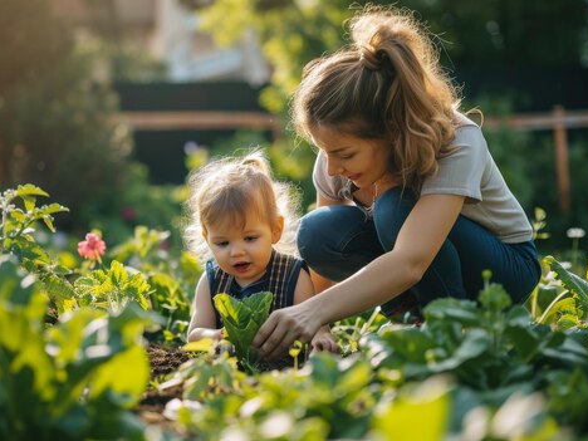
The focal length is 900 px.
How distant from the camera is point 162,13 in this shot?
25.9 metres

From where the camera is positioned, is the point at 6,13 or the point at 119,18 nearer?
the point at 6,13

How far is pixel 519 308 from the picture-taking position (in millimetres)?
1597

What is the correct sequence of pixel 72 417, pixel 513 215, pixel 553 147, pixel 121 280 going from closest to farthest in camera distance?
pixel 72 417
pixel 121 280
pixel 513 215
pixel 553 147

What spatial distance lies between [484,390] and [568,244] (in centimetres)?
746

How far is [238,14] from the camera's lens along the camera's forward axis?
1315 cm

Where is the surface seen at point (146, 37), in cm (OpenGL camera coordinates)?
(-482, 599, -2924)

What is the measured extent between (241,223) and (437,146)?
61 centimetres

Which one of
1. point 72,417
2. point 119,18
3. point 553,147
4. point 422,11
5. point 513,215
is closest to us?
point 72,417

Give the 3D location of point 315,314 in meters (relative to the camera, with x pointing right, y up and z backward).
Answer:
(0.05, -0.22, -2.05)

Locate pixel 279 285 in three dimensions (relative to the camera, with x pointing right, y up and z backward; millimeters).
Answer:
(-43, -195, -2670)

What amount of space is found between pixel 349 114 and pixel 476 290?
76cm

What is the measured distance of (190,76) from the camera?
23.1m

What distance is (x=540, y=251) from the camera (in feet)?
22.0

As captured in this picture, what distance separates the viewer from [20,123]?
768cm

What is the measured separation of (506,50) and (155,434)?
12616 mm

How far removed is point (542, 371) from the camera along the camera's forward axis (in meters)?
1.67

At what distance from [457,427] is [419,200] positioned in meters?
1.23

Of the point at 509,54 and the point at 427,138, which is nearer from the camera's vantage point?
the point at 427,138

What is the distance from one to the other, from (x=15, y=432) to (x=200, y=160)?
6802mm

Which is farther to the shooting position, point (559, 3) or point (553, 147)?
point (559, 3)

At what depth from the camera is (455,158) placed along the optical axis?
242 cm

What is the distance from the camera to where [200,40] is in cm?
2556
